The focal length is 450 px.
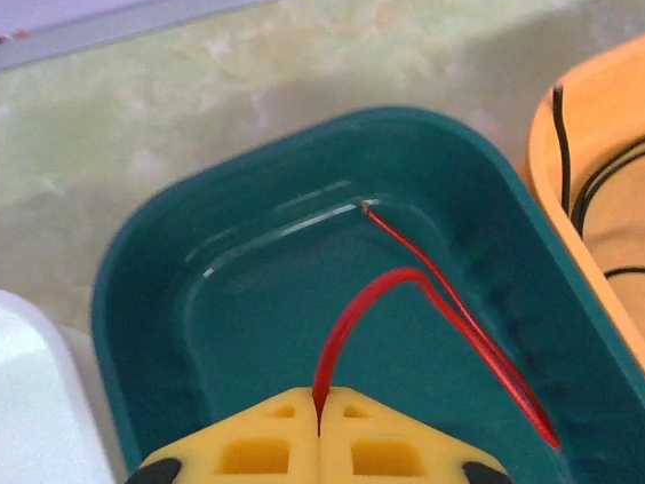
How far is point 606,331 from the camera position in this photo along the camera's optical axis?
0.496 ft

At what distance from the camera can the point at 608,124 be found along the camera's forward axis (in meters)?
0.230

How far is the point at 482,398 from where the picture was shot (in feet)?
0.669

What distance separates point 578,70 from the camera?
0.587 ft

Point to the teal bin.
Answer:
(177, 246)

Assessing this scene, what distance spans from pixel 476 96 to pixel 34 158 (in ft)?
0.813

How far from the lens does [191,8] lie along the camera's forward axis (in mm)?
277

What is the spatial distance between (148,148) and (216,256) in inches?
3.19

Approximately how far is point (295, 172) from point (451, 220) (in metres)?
0.078

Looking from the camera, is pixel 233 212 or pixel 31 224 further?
pixel 31 224

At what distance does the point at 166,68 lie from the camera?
260 mm

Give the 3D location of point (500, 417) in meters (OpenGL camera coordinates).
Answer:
(0.080, -0.079, -0.201)

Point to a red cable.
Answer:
[486, 358]

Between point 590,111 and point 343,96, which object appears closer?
point 590,111

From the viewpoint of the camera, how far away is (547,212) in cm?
16.3

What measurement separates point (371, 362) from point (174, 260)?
10.0 centimetres

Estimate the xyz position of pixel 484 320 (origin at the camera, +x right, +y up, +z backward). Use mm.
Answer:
(76, -37, -211)

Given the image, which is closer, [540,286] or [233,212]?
[540,286]

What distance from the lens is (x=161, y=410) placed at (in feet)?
0.552
